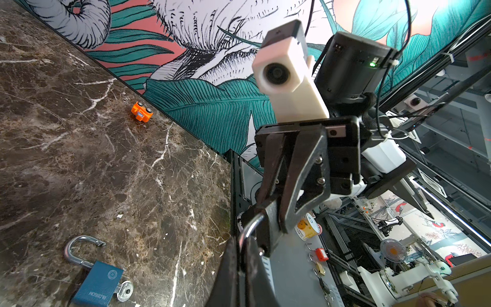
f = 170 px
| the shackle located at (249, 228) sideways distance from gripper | right: 6 mm |
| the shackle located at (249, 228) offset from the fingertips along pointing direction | 10 mm |
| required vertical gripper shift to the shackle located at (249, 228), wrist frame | up: 2 mm |
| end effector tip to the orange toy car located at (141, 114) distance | 415 mm |
